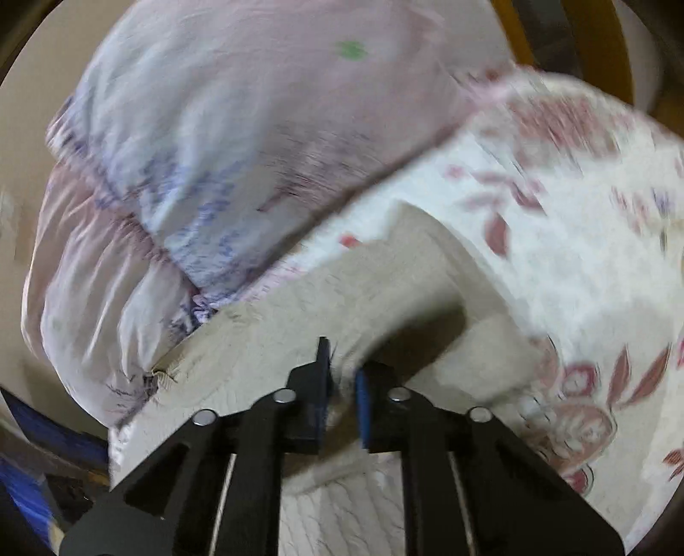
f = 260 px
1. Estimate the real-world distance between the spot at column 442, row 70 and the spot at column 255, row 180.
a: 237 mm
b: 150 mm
a
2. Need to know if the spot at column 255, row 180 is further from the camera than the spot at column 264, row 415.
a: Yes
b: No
a
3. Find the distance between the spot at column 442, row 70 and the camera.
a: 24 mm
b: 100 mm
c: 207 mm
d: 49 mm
c
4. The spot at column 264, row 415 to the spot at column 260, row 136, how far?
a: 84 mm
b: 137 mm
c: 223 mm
c
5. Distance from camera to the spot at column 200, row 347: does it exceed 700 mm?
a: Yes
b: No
b
